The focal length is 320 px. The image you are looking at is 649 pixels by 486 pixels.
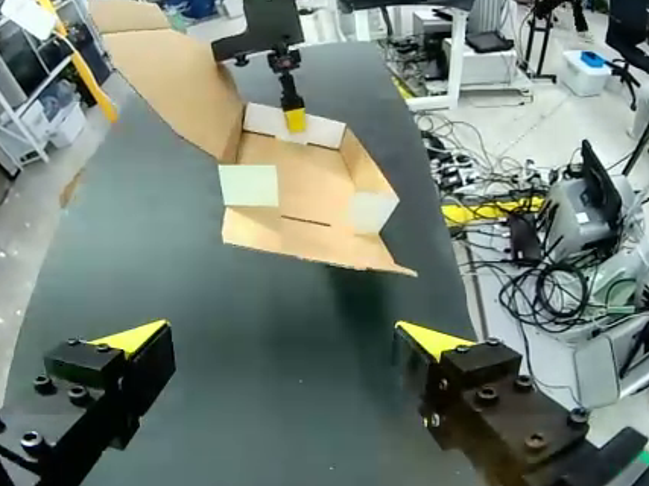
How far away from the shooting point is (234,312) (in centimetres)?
35.3

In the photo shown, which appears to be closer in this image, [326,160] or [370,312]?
[370,312]

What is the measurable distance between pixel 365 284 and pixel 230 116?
23.2cm

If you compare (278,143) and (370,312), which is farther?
(278,143)

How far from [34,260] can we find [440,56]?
9.708 feet

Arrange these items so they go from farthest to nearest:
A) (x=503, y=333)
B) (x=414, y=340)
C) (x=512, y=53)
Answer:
(x=512, y=53) → (x=503, y=333) → (x=414, y=340)

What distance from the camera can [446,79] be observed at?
5.369 ft

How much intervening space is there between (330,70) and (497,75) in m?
1.511

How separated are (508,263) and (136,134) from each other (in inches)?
47.22

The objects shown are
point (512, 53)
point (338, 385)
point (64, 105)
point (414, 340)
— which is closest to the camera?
point (414, 340)

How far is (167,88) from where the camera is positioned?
19.0cm

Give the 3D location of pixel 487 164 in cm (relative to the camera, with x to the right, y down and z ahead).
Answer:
(80.0, -35.6, 138.7)

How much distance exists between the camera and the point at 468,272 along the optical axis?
1.061 m

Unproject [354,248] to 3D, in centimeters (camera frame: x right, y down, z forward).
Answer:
(2.5, 0.4, 25.8)

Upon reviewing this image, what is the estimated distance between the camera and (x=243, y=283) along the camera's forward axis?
1.220ft

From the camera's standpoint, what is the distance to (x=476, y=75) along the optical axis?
152.6 centimetres

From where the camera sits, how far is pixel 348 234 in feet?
0.896

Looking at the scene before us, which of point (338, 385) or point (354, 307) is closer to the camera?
point (338, 385)

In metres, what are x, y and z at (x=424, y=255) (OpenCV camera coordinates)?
(0.117, 0.016, 0.363)

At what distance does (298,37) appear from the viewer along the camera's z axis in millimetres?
313

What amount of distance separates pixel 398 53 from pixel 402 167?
184.4cm

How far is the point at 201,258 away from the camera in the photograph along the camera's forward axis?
39.7 centimetres

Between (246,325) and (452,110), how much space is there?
1.738 metres
